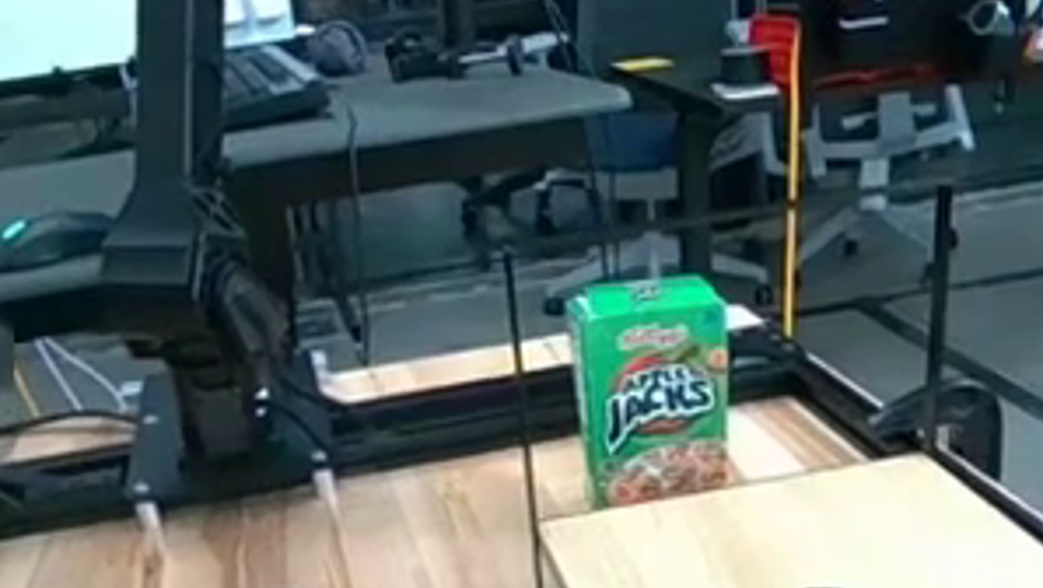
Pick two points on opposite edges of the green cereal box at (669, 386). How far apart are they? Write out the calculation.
Physical size: about 7.9 cm
Edges: (577, 398), (727, 380)
Size in pixels = sqrt((727 - 577)^2 + (398 - 380)^2) = 151 px
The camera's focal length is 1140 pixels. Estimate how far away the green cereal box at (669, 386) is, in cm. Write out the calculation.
Depth = focal length * physical size / size in pixels = 1140 * 7.9 / 151 = 59.6 cm
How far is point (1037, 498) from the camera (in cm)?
238.0
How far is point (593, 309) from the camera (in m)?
0.578
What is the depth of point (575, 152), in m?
1.093
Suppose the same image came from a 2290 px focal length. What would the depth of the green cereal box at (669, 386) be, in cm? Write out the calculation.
Depth = focal length * physical size / size in pixels = 2290 * 7.9 / 151 = 119.8 cm
